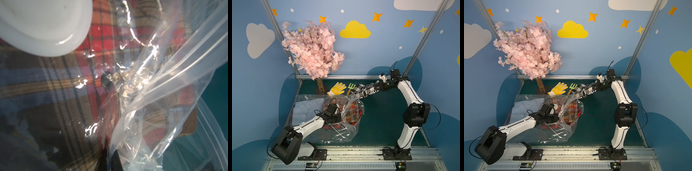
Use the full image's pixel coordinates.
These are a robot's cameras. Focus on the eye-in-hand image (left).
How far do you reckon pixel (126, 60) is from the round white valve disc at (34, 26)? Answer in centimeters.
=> 6.3
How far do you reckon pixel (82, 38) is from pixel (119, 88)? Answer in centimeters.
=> 4.8
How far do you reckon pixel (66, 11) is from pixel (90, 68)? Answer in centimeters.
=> 3.2
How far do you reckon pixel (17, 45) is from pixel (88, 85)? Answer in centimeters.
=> 4.3
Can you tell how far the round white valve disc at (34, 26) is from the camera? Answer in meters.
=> 0.050
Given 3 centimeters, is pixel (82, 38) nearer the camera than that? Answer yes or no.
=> no
